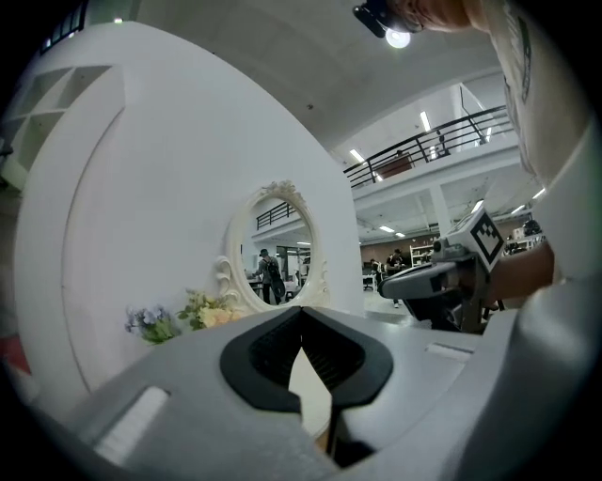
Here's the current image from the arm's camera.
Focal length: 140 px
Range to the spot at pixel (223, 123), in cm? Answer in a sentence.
The spot at pixel (223, 123) sits 64.1 cm from the camera.

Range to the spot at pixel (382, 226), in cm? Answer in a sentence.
The spot at pixel (382, 226) sits 538.9 cm from the camera.

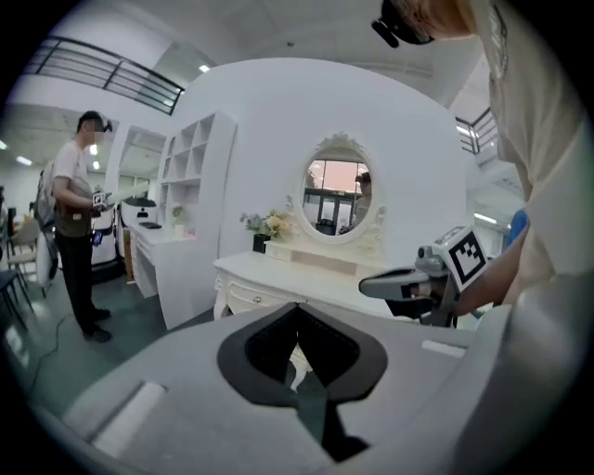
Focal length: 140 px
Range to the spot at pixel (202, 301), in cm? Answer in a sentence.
The spot at pixel (202, 301) sits 116.2 cm from the camera.

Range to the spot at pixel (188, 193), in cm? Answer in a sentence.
The spot at pixel (188, 193) sits 143.2 cm from the camera.

